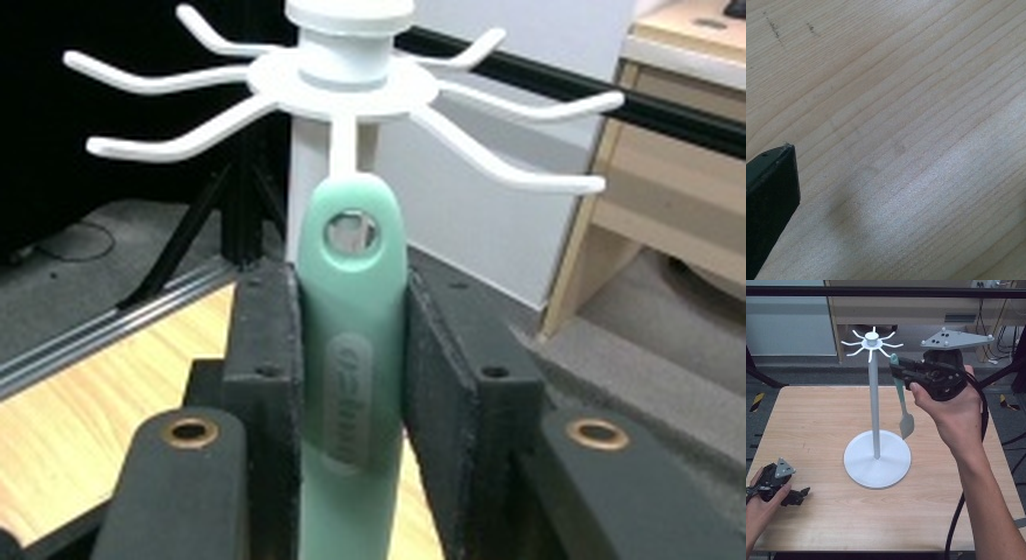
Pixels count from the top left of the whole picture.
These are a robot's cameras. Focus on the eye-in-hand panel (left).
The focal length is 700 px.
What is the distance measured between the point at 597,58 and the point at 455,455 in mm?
1387

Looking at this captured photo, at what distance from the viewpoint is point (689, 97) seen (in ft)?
4.21

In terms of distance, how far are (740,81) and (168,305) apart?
1242 millimetres

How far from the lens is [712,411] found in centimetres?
155.3

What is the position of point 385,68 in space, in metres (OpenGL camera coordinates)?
(0.002, 0.042, -0.138)

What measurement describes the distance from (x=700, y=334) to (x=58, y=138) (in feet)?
5.25

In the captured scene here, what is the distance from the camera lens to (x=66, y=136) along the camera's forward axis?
1.58m

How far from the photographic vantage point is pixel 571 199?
4.936 ft

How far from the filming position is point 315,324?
105 mm

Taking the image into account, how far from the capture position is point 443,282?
10.1 centimetres

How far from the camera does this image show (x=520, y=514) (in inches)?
3.09

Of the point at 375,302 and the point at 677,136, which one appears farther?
the point at 677,136

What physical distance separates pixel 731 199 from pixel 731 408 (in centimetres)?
48.9

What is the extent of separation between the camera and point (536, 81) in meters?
1.10

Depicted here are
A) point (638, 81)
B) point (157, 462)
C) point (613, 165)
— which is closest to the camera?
point (157, 462)

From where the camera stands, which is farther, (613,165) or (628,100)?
(613,165)

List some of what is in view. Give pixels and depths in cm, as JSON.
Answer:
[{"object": "spatula", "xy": [350, 411], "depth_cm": 11.2}]

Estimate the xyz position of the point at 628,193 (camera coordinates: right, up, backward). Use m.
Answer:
(0.500, 0.172, -1.446)
